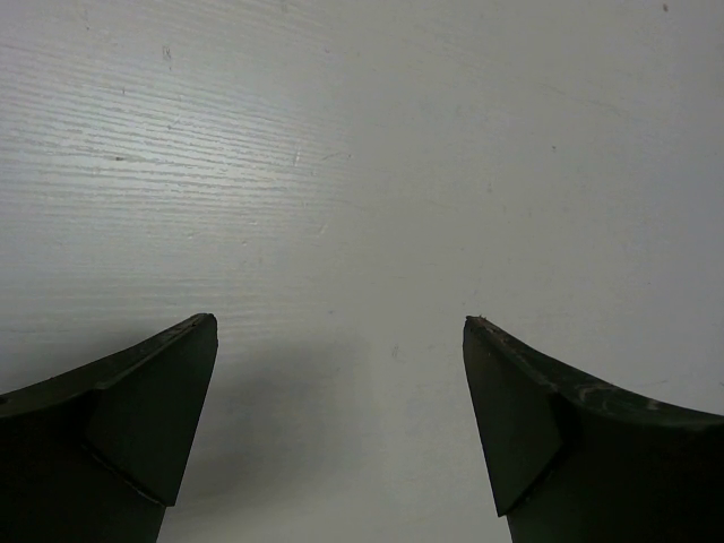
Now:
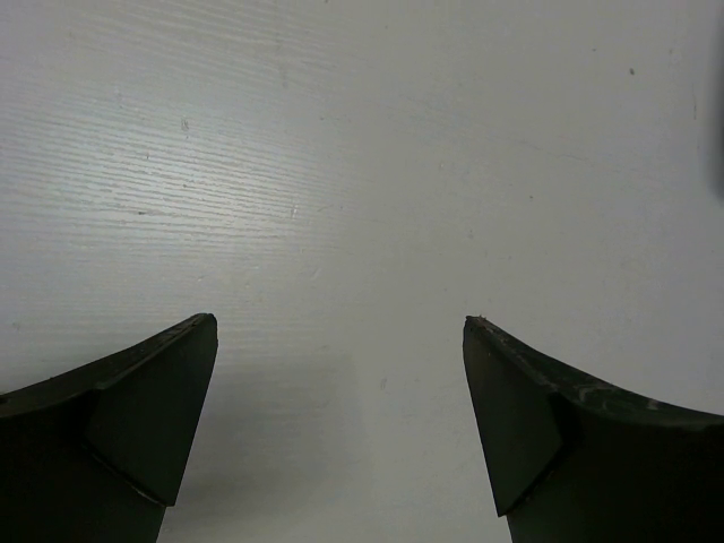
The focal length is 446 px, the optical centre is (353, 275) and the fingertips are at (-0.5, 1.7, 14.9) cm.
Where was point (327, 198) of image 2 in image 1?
[333, 145]
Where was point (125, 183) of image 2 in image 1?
[97, 123]
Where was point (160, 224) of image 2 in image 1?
[141, 172]
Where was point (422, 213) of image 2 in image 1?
[437, 163]
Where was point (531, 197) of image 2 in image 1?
[553, 147]
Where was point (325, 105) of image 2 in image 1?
[330, 35]
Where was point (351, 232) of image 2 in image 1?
[360, 184]
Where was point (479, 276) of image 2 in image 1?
[496, 236]
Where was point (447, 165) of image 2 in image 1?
[465, 109]
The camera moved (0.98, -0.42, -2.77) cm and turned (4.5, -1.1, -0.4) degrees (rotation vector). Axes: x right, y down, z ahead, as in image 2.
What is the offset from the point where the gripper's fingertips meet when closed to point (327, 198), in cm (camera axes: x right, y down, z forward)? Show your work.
Same point in image 1: (333, 145)
Lens distortion: small
With the camera's turn undone = (333, 145) rotated by (-4.5, 1.1, 0.4) degrees = (343, 182)
Disparity in x = 343 - 327 = 16 px
Pixels from centre = 343 - 353 = -10 px
Depth = (focal length × move right - pixels from centre × move ahead) / disparity = (446 × 0.98 - (-10) × (-2.77)) / 16 = (437.08 - 27.7) / 16 = 409.38 / 16 = 25.6 cm
Right of the camera = (x - centre x) × depth / focal length = (327 - 353) × 25.6 / 446 = -1.5 cm
Down from the camera = (y - centre y) × depth / focal length = (198 - 275) × 25.6 / 446 = -4.4 cm
Offset = (right, down, depth) - fingertips = (-1.5, -4.4, 25.6) - (-0.5, 1.7, 14.9) = (-1.0, -6.1, 10.7) cm
Is that point where the fingertips would close? no
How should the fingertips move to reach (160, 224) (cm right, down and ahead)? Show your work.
Same point in image 1: (141, 172)
Lens distortion: small
With the camera's turn undone = (141, 172) rotated by (-4.5, 1.1, 0.4) degrees = (155, 208)
Disparity in y = 208 - 224 = -16 px
Pixels from centre = 208 - 275 = -67 px
Depth = (focal length × move down - pixels from centre × move ahead) / disparity = (446 × (-0.42) - (-67) × (-2.77)) / (-16) = (-187.32 - 185.59) / (-16) = -372.91 / (-16) = 23.3 cm
Right of the camera = (x - centre x) × depth / focal length = (160 - 353) × 23.3 / 446 = -10.1 cm
Down from the camera = (y - centre y) × depth / focal length = (224 - 275) × 23.3 / 446 = -2.7 cm
Offset = (right, down, depth) - fingertips = (-10.1, -2.7, 23.3) - (-0.5, 1.7, 14.9) = (-9.6, -4.4, 8.4) cm
Is that point where the fingertips would close? no
